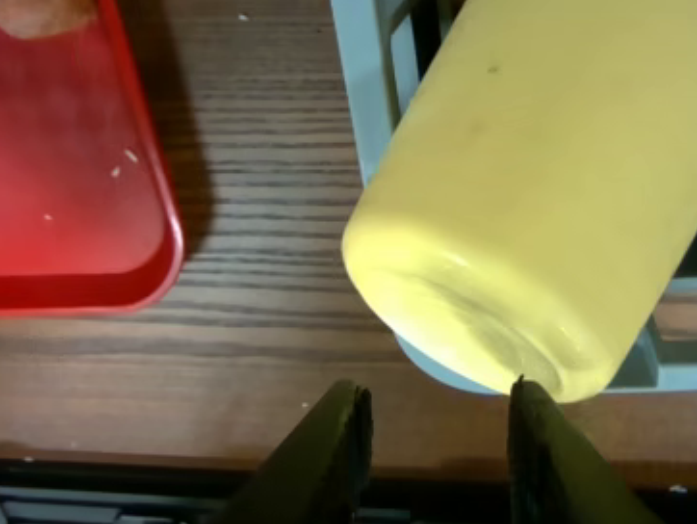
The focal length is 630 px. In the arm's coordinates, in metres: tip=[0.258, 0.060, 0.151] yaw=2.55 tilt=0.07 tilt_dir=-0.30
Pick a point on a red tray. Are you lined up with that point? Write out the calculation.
Red tray: at (2, 216)
Spot straight below the gripper: (442, 322)
Error right in the image ~ -0.212 m
Error up in the image ~ -0.068 m (as if seen from straight overhead; perspective puts the point's pixel above the landing spot)
Image right, in the arm's axes = (cos(yaw), sin(yaw)) = (cos(2.55), sin(2.55)) = (-0.830, 0.558)
Image up, in the arm's axes = (-sin(yaw), cos(yaw)) = (-0.558, -0.830)
Move = error right * image right + error up * image up = -0.212 * (-0.830, 0.558) + (-0.068) * (-0.558, -0.830) = (0.214, -0.062) m
New position = tip + move = (0.258, 0.060) + (0.214, -0.062) = (0.472, -0.002) m
Length of the move = sqrt(0.214**2 + (-0.062)**2) = 0.223 m
Lined up (within 0.02 m)? 0.223 >= 0.02, so no
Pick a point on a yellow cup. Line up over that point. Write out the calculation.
Yellow cup: at (570, 133)
Spot straight below the gripper: (442, 322)
Error right in the image ~ 0.021 m
Error up in the image ~ 0.033 m
Image right, in the arm's axes = (cos(yaw), sin(yaw)) = (cos(2.55), sin(2.55)) = (-0.830, 0.558)
Image up, in the arm's axes = (-sin(yaw), cos(yaw)) = (-0.558, -0.830)
Move = error right * image right + error up * image up = 0.021 * (-0.830, 0.558) + 0.033 * (-0.558, -0.830) = (-0.036, -0.016) m
New position = tip + move = (0.258, 0.060) + (-0.036, -0.016) = (0.222, 0.044) m
Length of the move = sqrt((-0.036)**2 + (-0.016)**2) = 0.039 m
Lined up before moving (within 0.02 m)? 0.039 >= 0.02, so no
